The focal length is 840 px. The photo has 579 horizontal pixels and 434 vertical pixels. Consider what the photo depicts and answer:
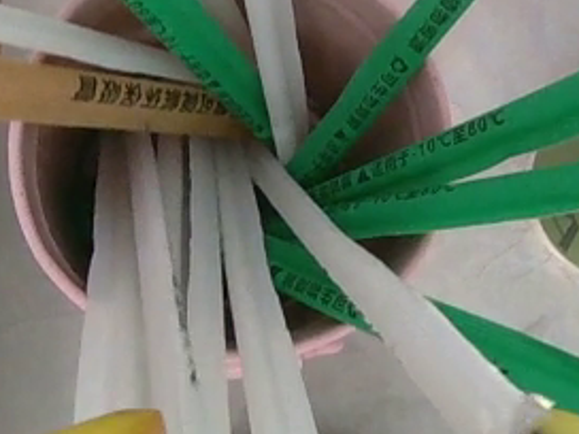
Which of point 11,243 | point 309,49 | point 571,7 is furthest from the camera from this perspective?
point 571,7

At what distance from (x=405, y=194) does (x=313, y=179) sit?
3.9 centimetres

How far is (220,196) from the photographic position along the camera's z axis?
0.189 meters

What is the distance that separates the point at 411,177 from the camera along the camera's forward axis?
168mm

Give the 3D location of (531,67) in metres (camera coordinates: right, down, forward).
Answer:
(0.093, -0.057, 0.313)

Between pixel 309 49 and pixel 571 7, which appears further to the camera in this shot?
pixel 571 7

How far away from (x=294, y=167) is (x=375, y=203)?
32mm

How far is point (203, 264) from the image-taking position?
17.3 centimetres

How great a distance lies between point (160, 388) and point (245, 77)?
0.222 feet

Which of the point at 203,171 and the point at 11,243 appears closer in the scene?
the point at 203,171

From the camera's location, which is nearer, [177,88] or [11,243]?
[177,88]

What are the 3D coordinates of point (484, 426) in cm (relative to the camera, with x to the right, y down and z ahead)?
(2.1, 2.2, 9.1)

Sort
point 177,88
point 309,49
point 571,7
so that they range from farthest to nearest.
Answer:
point 571,7
point 309,49
point 177,88

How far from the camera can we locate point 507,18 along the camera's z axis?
31.3cm

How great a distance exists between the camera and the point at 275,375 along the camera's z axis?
0.474 ft

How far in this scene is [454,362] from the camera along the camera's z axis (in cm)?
10.0

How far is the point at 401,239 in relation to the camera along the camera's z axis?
7.42 inches

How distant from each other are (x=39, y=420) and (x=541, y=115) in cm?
20.4

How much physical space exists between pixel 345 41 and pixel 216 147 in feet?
0.143

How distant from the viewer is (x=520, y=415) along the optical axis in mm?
88

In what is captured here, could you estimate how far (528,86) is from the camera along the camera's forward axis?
0.312m

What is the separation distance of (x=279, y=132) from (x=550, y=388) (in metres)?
0.084

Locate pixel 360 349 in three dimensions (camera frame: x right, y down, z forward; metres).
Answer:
(0.025, 0.046, 0.297)
